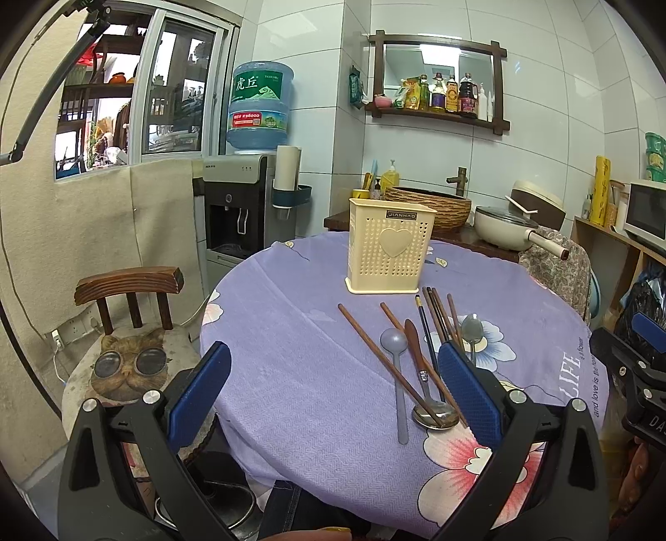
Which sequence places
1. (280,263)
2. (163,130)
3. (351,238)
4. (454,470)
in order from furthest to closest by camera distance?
1. (163,130)
2. (280,263)
3. (351,238)
4. (454,470)

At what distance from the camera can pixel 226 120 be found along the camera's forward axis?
963 millimetres

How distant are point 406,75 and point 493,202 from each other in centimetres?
83.6

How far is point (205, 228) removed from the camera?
40.50 inches

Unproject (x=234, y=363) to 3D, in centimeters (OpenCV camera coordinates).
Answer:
(-11.2, 10.8, 26.4)

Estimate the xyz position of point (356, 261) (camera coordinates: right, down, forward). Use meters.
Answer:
(0.040, -0.012, 0.423)

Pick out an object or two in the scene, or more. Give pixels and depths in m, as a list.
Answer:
- round table (291, 332): 0.329 m
- wooden chair (129, 286): 0.398 m

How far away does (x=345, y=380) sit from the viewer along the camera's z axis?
255 millimetres

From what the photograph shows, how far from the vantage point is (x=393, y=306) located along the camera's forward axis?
0.41 m

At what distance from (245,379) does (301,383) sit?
6.0 cm

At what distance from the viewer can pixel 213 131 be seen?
3.172 feet

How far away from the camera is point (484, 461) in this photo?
14.6 centimetres

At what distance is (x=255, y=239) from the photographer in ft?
3.11

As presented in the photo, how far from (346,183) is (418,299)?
89.7 cm

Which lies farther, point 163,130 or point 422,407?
point 163,130

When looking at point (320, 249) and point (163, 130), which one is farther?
point (163, 130)

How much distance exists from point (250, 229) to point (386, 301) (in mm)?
691

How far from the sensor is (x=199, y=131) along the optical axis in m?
0.92
